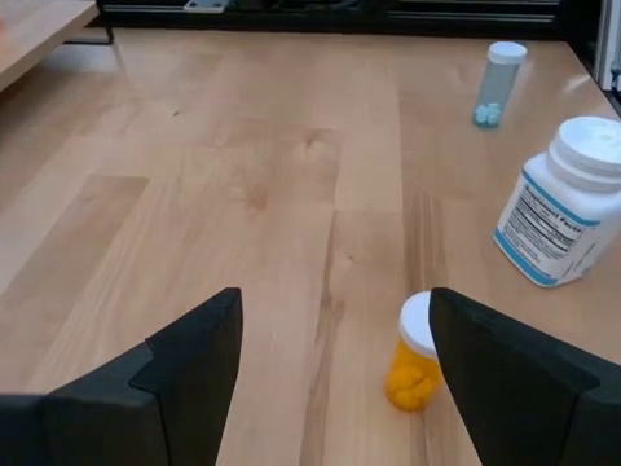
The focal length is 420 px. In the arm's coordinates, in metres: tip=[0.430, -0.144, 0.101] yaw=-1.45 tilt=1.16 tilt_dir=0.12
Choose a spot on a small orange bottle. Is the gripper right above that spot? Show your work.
Small orange bottle: at (412, 360)
Going straight down, the gripper lands at: (313, 454)
Offset right in the picture ~ 0.037 m
Offset up in the picture ~ 0.019 m
Picture right, in the arm's axes = (cos(yaw), sin(yaw)) = (cos(-1.45), sin(-1.45)) = (0.121, -0.993)
Picture up, in the arm's axes = (-sin(yaw), cos(yaw)) = (0.993, 0.121)
Move = offset right * picture right + offset up * picture up = 0.037 * (0.121, -0.993) + 0.019 * (0.993, 0.121) = (0.023, -0.034) m
Target = tip + move = (0.430, -0.144) + (0.023, -0.034) = (0.453, -0.178) m
Length of the move = sqrt(0.023**2 + (-0.034)**2) = 0.041 m
Lined up (within 0.02 m)? 0.041 >= 0.02, so no
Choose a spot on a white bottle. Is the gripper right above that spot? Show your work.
White bottle: at (569, 201)
Going straight down, the gripper lands at: (313, 454)
Offset right in the picture ~ 0.123 m
Offset up in the picture ~ 0.091 m
Picture right, in the arm's axes = (cos(yaw), sin(yaw)) = (cos(-1.45), sin(-1.45)) = (0.121, -0.993)
Picture up, in the arm's axes = (-sin(yaw), cos(yaw)) = (0.993, 0.121)
Move = offset right * picture right + offset up * picture up = 0.123 * (0.121, -0.993) + 0.091 * (0.993, 0.121) = (0.105, -0.111) m
Target = tip + move = (0.430, -0.144) + (0.105, -0.111) = (0.535, -0.255) m
Length of the move = sqrt(0.105**2 + (-0.111)**2) = 0.153 m
Lined up (within 0.02 m)? 0.153 >= 0.02, so no
